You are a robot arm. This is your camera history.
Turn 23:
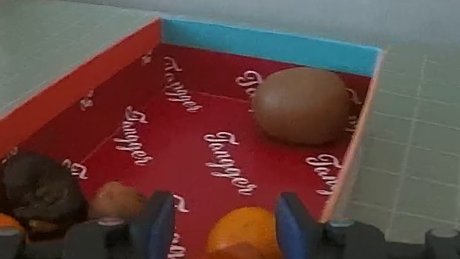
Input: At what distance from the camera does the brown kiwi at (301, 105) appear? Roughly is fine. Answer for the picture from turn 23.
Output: 29 cm
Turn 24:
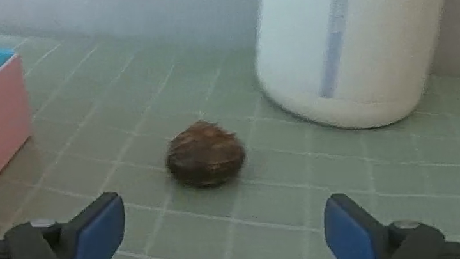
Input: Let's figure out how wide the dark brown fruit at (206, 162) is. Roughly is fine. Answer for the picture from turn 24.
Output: 4 cm
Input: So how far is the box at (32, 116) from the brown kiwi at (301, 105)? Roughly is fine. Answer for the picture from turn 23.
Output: 16 cm
